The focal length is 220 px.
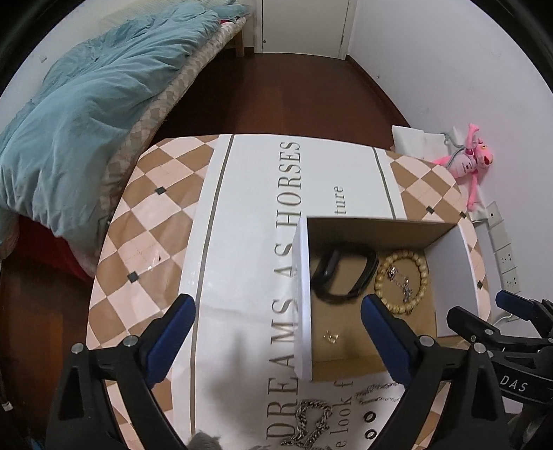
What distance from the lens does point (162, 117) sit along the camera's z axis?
421mm

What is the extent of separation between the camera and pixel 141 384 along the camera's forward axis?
0.135 feet

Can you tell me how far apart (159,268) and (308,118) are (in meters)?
1.116

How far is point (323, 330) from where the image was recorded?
0.607ft

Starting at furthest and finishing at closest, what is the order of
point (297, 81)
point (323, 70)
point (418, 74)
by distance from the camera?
point (323, 70), point (297, 81), point (418, 74)

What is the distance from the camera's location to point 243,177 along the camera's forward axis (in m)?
0.269

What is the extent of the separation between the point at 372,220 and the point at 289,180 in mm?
130

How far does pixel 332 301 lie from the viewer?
0.198 m

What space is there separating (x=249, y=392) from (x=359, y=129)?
1249mm

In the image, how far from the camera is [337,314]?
193 mm

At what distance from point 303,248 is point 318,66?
6.660 feet

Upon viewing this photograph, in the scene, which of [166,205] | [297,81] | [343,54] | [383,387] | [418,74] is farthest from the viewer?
[343,54]

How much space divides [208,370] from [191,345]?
0.098 feet

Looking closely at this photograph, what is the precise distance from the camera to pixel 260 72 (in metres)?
1.380

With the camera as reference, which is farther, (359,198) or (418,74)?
(418,74)

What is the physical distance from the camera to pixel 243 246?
0.737 ft

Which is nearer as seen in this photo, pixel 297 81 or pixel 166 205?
pixel 166 205

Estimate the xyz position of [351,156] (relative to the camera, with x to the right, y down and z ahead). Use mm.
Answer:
(113, -105, 299)

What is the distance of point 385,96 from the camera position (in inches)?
47.05

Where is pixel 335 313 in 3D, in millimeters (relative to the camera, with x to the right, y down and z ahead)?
(58, 86, 193)

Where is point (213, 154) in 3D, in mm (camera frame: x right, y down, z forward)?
(-90, -101, 288)

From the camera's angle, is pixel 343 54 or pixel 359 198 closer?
pixel 359 198

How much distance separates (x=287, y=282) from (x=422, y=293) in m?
0.158
